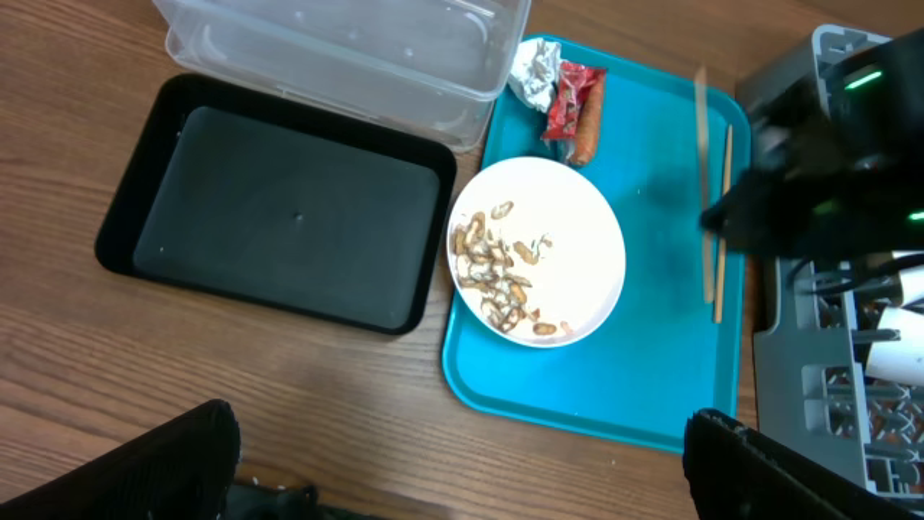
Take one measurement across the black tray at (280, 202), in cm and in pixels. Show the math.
Real size ≈ 18.9 cm
Opposite edges: (253, 301), (301, 105)
Size in the image = sqrt((301 - 253)^2 + (301 - 105)^2) = 202 px
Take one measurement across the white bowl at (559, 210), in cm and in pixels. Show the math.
Real size ≈ 18.4 cm
Opposite edges: (535, 158), (535, 345)
Size in the image = 345 - 158 = 187 px
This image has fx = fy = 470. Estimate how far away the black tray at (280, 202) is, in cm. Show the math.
Distance from the camera = focal length * real size / size in the image = 470 * 18.9 / 202 = 44.0 cm
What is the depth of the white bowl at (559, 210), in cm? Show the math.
Distance from the camera = focal length * real size / size in the image = 470 * 18.4 / 187 = 46.2 cm
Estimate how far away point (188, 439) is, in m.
0.079
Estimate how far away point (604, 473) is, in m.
0.444
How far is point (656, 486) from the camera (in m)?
0.450
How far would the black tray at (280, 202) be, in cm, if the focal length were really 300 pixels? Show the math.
Distance from the camera = focal length * real size / size in the image = 300 * 18.9 / 202 = 28.1 cm
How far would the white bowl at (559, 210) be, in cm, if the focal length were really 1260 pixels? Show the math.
Distance from the camera = focal length * real size / size in the image = 1260 * 18.4 / 187 = 124.0 cm
